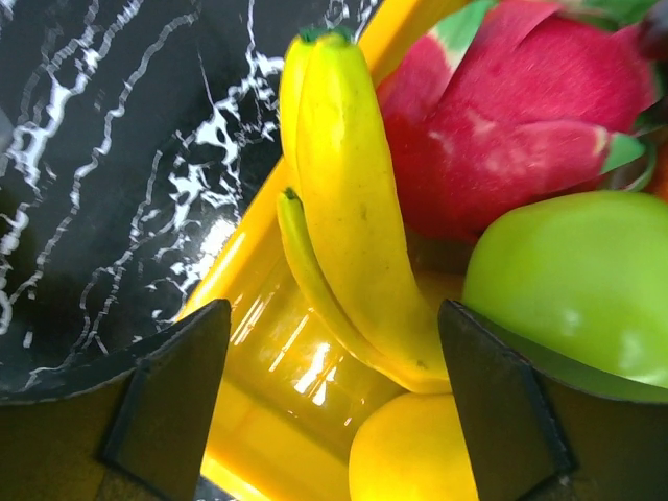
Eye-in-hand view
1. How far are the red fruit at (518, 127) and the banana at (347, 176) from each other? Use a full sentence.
The direct distance between the red fruit at (518, 127) and the banana at (347, 176) works out to 2.7 in.
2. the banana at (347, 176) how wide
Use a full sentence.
Side to side, the width of the banana at (347, 176) is about 1.1 in.
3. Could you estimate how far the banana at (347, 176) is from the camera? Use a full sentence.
The banana at (347, 176) lies at roughly 4.3 in from the camera.
